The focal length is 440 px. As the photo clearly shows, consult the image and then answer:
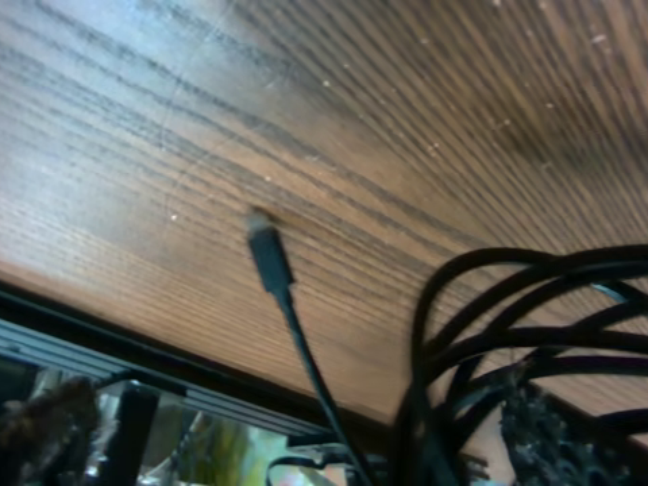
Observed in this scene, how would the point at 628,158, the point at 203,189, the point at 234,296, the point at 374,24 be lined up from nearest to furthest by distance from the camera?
the point at 374,24 < the point at 628,158 < the point at 203,189 < the point at 234,296

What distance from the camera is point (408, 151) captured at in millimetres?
129

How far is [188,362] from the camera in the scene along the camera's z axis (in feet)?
0.93

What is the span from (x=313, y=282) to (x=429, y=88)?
0.11m

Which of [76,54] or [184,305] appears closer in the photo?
[76,54]

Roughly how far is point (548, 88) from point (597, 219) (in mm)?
60

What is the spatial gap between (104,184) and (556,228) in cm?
15.8

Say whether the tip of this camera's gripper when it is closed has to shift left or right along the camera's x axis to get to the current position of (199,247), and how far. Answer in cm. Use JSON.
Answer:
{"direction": "left", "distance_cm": 4.6}

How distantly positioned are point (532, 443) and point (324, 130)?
0.295ft

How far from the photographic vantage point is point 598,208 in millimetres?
143

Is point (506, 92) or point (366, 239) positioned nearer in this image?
point (506, 92)

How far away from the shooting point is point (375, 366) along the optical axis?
0.908ft

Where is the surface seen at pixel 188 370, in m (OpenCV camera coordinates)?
(-0.088, 0.083, 0.279)

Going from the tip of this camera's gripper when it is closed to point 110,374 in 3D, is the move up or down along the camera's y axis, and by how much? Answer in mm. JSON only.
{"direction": "down", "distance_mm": 48}

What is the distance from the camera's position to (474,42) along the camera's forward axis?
101 millimetres

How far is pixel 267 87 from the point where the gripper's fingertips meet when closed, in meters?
0.08

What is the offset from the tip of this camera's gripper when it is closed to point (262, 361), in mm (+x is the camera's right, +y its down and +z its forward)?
(-35, 43, 191)

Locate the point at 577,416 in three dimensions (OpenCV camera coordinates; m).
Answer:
(0.043, 0.030, 0.076)

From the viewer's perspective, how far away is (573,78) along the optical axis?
0.11 metres

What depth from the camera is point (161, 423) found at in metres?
0.28

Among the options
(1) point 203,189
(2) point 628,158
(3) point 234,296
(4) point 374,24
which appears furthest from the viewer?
(3) point 234,296

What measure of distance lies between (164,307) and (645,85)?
0.22m

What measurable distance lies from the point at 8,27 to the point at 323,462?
1.232 feet

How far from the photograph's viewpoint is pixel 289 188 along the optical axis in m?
0.15

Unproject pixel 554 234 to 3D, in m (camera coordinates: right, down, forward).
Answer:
(0.080, -0.003, 0.155)

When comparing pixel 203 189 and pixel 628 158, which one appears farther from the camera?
pixel 203 189

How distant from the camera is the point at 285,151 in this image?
133 mm
